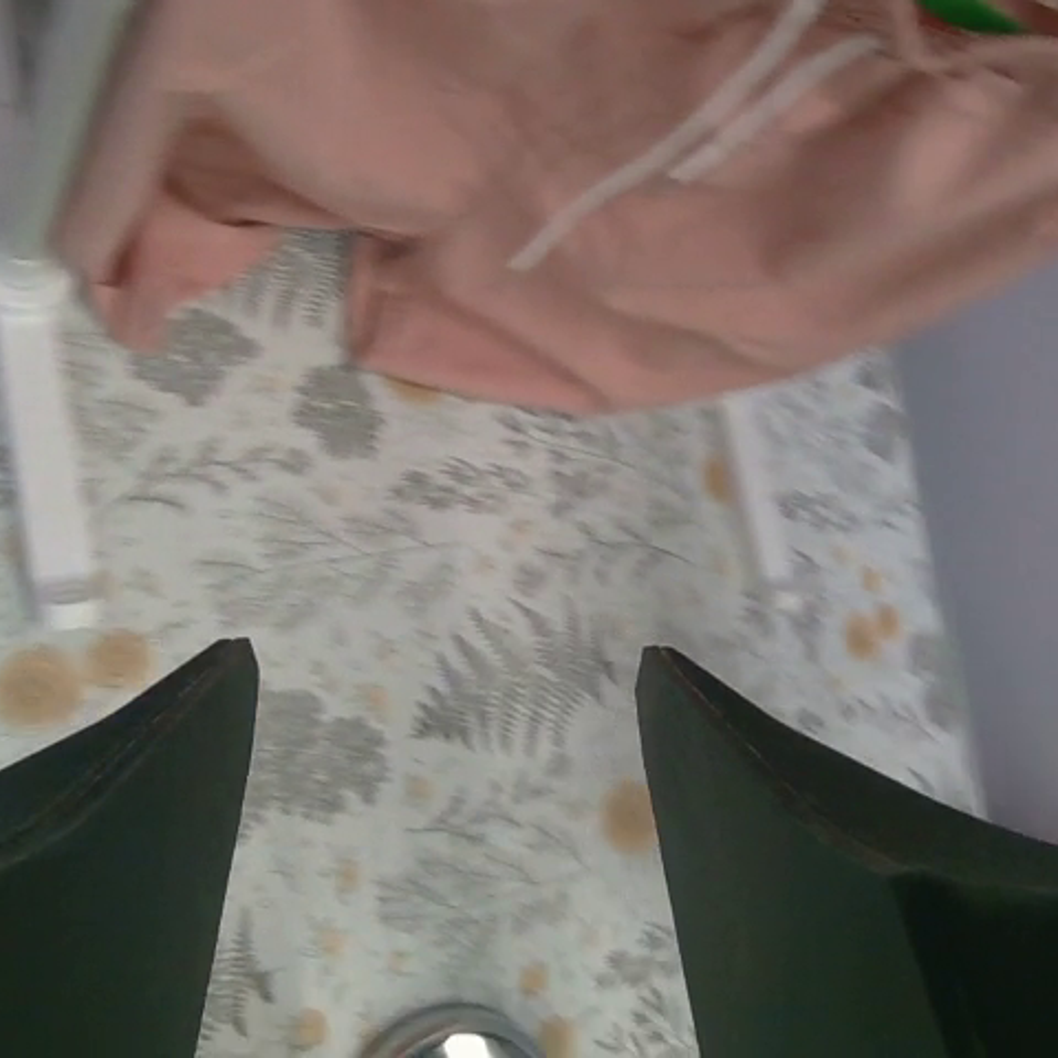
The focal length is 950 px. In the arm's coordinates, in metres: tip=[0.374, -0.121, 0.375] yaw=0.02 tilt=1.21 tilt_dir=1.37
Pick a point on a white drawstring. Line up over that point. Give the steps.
White drawstring: pixel (655, 159)
Spot straight below the gripper: (78, 756)
Error right in the image ≈ 0.168 m
Error up in the image ≈ 0.240 m
Image right, in the arm's axes = (cos(yaw), sin(yaw)) = (cos(0.02), sin(0.02)) = (1.000, 0.020)
Image up, in the arm's axes = (-sin(yaw), cos(yaw)) = (-0.020, 1.000)
Move = error right · image right + error up · image up = 0.168 · (1.000, 0.020) + 0.240 · (-0.020, 1.000) = (0.163, 0.243) m
Target = tip + move = (0.374, -0.121) + (0.163, 0.243) = (0.537, 0.122) m
Distance to move = √(0.163² + 0.243²) = 0.293 m
Lined up already (within 0.02 m)? 0.293 ≥ 0.02, so no
